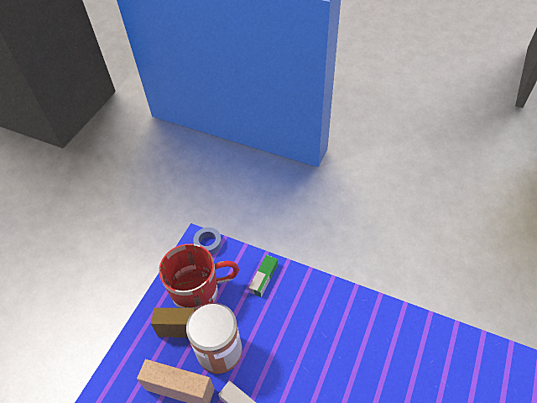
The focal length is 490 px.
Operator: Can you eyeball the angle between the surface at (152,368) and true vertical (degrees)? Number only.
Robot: 90
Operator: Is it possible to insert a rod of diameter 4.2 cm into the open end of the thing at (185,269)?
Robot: Yes
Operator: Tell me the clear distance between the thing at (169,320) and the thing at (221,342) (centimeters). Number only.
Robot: 0.8
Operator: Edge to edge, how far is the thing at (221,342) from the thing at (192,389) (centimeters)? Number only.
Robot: 2.1
